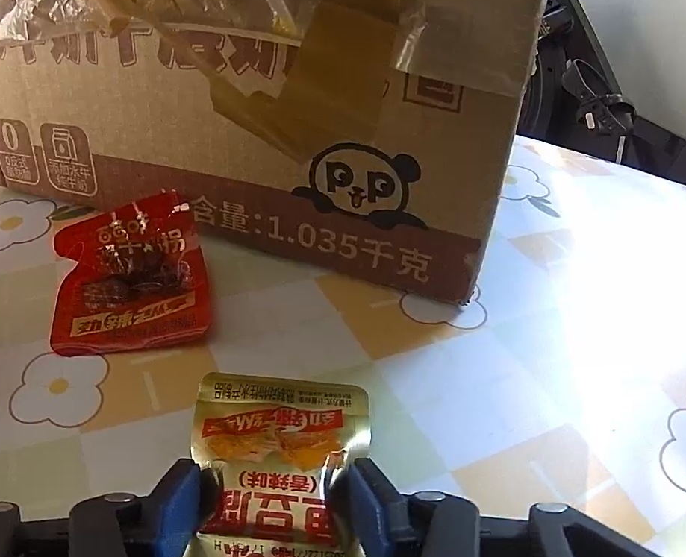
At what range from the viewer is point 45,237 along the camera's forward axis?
26.2cm

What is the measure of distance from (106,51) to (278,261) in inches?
4.92

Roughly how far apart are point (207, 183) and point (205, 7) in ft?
0.267

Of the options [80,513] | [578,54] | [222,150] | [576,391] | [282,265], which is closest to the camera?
[80,513]

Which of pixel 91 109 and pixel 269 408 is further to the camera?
pixel 91 109

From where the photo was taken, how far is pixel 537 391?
205 mm

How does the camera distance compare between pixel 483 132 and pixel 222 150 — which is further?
pixel 222 150

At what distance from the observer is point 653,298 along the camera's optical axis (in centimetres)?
26.3

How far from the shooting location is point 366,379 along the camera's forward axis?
20.3cm

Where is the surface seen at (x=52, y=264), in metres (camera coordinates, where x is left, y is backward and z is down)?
(0.139, -0.245, -0.009)

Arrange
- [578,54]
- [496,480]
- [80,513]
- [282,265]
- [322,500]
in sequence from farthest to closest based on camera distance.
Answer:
[578,54] → [282,265] → [496,480] → [322,500] → [80,513]

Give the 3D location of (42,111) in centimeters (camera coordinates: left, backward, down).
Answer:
(15.1, -24.8, -9.0)

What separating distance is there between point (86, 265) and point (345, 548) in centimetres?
16.7

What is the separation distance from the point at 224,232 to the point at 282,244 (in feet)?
0.098

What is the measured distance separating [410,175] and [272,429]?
4.52 inches

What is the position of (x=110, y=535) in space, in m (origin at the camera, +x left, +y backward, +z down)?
(0.035, -0.073, 0.039)

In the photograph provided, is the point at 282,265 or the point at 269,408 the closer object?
the point at 269,408

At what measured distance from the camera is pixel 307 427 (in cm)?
13.9

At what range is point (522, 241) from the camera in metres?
0.289

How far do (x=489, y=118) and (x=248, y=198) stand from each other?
10.9cm

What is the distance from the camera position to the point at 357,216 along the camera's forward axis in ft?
0.749

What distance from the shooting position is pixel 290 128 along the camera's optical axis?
0.701 feet

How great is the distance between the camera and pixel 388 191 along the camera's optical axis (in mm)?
217
